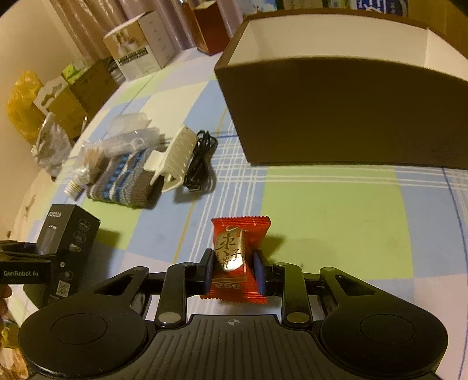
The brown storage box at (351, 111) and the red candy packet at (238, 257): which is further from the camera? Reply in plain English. The brown storage box is further.
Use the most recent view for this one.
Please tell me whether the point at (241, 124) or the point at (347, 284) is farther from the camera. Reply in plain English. It's the point at (241, 124).
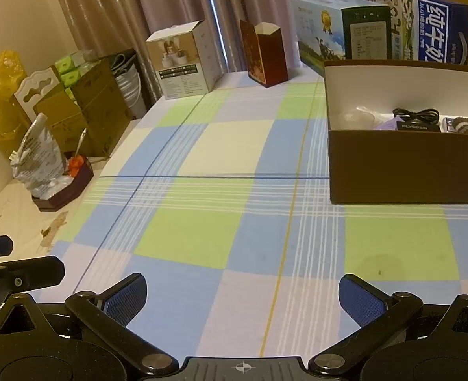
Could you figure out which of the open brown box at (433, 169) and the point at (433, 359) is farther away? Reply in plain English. My answer is the open brown box at (433, 169).
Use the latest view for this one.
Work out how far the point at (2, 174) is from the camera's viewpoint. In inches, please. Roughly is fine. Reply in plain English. Close to 52 inches.
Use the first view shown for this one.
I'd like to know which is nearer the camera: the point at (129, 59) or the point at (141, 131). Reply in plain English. The point at (141, 131).
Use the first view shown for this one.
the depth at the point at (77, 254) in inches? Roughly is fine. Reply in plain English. About 7 inches.
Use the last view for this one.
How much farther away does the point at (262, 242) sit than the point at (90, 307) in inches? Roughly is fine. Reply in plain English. About 12 inches further away.
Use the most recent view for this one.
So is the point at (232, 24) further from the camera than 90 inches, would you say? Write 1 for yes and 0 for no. 0
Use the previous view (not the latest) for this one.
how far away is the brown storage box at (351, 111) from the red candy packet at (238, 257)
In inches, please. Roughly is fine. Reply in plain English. Best guess: 6 inches.
